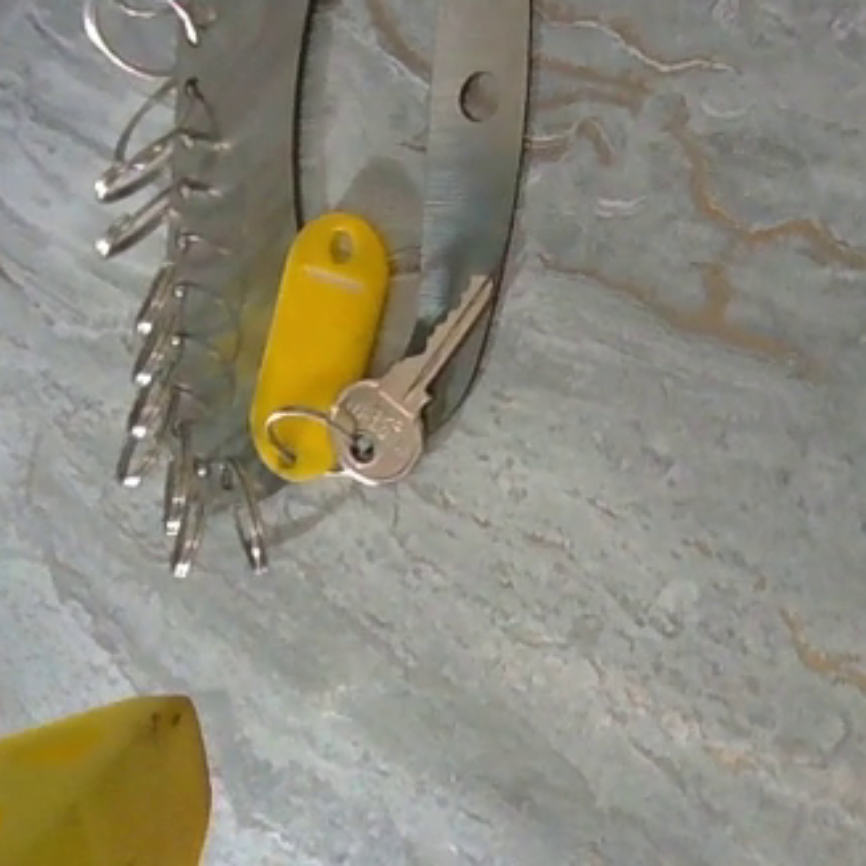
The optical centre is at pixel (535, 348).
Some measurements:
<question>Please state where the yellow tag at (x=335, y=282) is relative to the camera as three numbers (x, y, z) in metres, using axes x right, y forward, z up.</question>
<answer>(-0.036, 0.184, 0.012)</answer>
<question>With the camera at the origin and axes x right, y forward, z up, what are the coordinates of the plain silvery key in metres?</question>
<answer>(-0.027, 0.178, -0.015)</answer>
